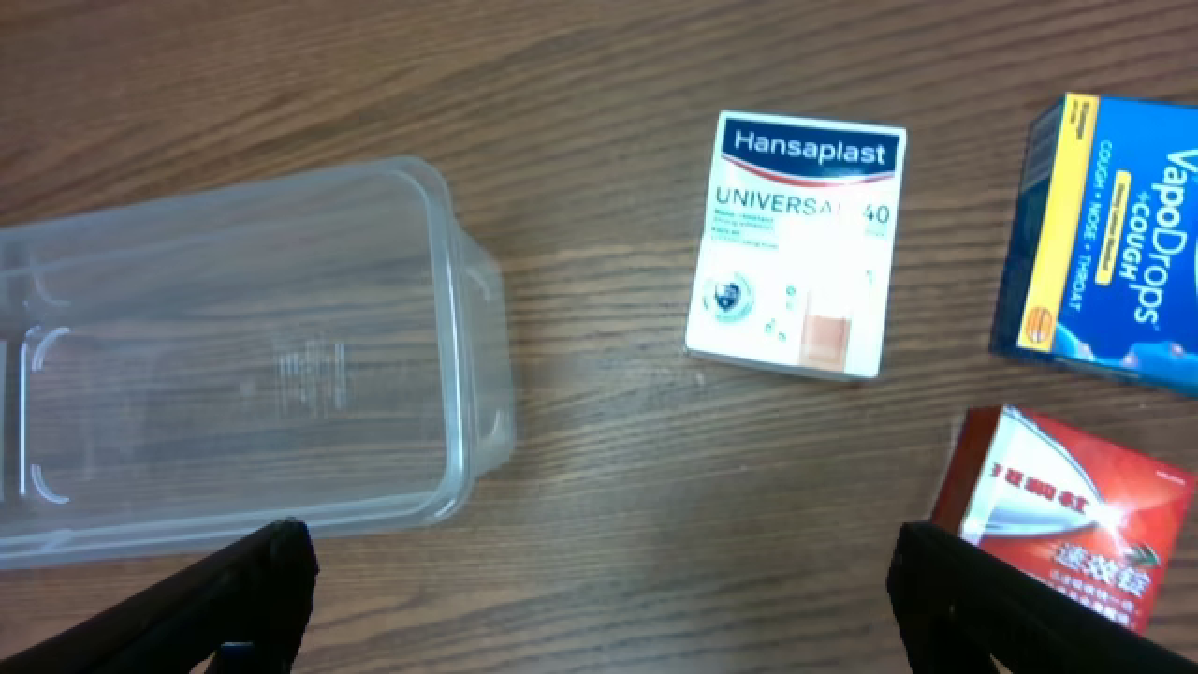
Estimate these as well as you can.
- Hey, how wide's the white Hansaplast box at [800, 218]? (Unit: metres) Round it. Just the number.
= 0.08
